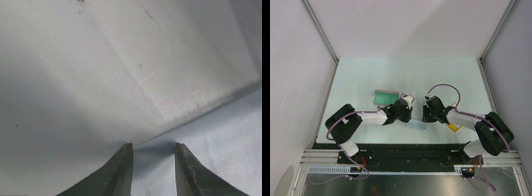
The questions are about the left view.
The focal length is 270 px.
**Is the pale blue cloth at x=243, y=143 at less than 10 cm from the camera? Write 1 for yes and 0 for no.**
0

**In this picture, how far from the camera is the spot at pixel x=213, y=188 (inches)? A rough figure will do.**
Around 3 in.

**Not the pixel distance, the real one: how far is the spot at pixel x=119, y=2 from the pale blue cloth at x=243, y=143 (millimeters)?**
Estimated: 110 mm.

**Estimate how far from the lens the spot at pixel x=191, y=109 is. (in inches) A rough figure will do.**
I'd estimate 6 in.

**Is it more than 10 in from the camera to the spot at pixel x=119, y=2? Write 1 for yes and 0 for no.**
0

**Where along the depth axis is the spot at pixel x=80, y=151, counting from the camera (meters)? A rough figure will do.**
Estimated at 0.15 m.

